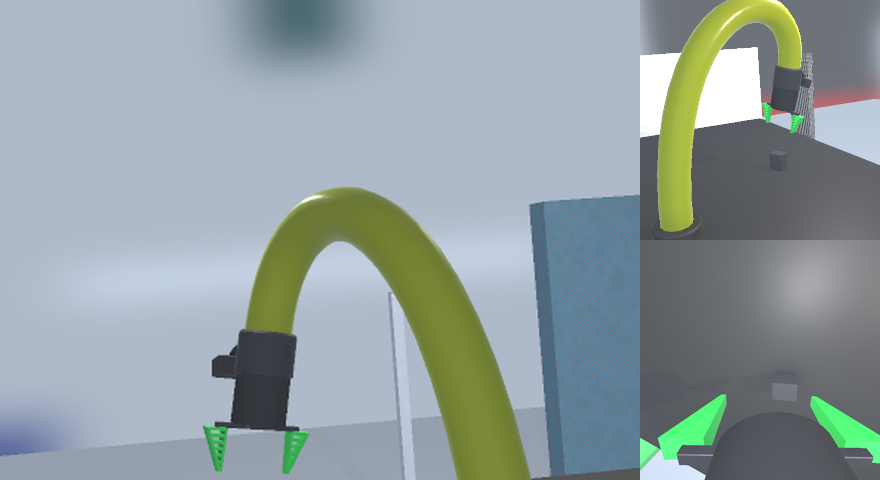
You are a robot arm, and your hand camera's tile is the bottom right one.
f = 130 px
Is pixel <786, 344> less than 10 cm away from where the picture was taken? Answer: No
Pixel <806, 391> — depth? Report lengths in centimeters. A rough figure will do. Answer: The depth is 23 cm.
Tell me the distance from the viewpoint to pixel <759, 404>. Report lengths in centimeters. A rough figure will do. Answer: I'd say 26 cm.
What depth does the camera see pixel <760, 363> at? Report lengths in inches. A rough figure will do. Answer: 9 in, roughly.
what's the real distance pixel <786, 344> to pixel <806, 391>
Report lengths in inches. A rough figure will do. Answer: ~4 in
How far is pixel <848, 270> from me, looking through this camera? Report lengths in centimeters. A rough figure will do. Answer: The camera is 16 cm from pixel <848, 270>.
